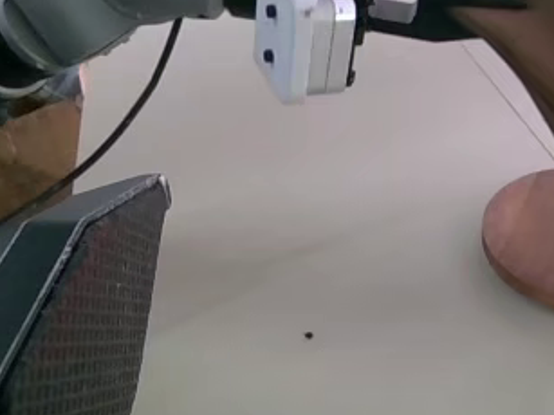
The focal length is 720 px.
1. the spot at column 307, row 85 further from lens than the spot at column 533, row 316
no
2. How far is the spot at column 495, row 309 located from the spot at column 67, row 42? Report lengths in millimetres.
314
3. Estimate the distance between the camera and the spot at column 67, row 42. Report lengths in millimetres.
399
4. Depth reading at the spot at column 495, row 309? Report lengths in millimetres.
468
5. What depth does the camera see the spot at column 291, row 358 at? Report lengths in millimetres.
461
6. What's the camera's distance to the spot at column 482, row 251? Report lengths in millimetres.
511
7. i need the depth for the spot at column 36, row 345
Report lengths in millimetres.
65
